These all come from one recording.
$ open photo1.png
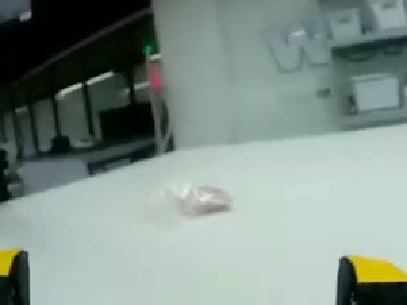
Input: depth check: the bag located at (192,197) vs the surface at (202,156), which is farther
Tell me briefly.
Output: the surface at (202,156)
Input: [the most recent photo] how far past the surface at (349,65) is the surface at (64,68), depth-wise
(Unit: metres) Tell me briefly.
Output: Around 1.83 m deeper.
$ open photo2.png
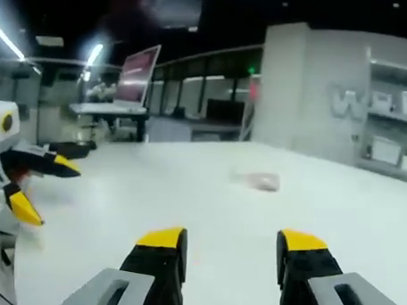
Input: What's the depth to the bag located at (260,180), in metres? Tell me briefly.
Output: Depth: 0.43 m.
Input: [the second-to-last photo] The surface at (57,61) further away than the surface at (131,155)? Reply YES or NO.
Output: YES
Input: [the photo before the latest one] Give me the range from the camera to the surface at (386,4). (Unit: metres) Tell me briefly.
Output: That's 1.57 m.
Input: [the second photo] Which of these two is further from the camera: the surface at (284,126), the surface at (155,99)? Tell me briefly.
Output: The surface at (155,99) sits farther back.
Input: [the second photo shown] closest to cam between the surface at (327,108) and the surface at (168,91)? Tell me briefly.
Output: Should be the surface at (327,108).
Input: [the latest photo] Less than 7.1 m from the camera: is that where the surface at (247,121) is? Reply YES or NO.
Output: YES
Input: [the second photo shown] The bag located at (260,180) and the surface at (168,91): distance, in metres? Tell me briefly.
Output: About 5.10 m.
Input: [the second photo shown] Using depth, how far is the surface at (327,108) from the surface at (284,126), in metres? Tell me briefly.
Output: It comes to 0.74 m.
